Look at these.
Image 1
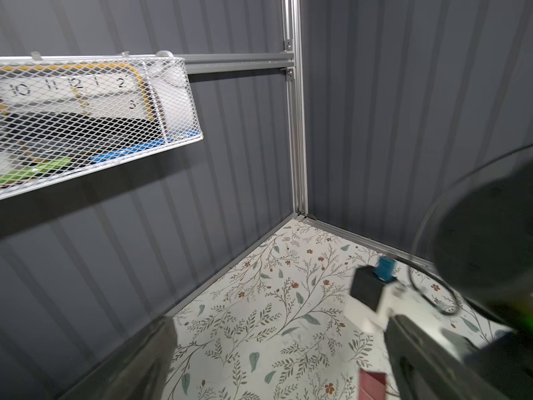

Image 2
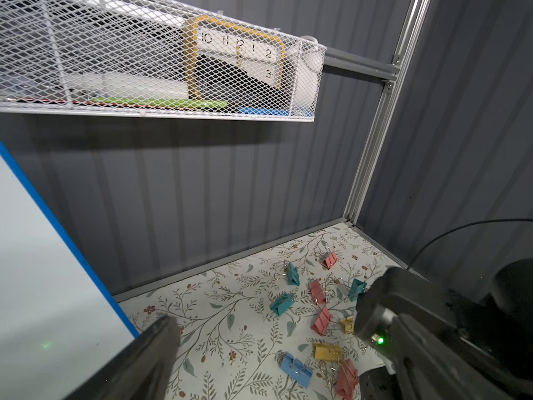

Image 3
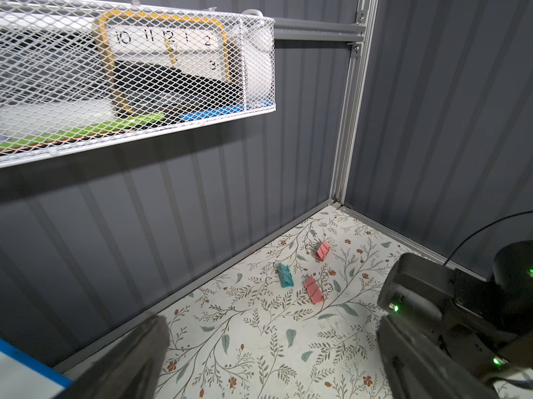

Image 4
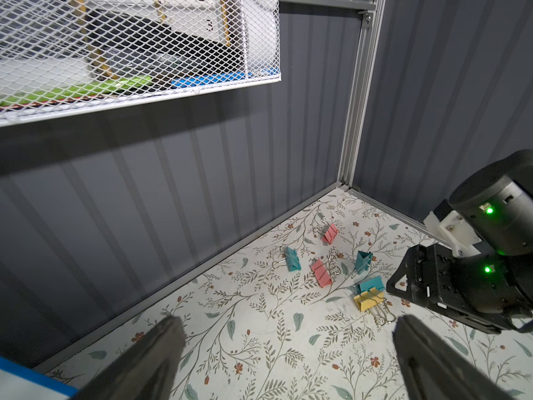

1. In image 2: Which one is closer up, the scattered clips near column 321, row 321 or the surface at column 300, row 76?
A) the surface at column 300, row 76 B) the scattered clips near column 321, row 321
A
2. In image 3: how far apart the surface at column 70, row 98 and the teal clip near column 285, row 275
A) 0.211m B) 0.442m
B
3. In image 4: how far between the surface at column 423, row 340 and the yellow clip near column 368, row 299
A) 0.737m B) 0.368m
B
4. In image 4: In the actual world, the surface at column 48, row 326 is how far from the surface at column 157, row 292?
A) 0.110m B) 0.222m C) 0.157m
C
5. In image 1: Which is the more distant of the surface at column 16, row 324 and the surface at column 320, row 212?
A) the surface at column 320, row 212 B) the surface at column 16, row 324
A
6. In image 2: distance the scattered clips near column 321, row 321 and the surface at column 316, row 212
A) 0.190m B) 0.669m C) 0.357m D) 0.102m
C
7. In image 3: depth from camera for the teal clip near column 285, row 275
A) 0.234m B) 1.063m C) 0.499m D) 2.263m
C
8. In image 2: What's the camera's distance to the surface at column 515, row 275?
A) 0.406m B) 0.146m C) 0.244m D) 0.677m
B
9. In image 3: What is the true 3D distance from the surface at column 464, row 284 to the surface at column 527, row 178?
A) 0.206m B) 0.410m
B
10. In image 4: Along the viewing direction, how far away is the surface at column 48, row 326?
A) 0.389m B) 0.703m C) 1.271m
A
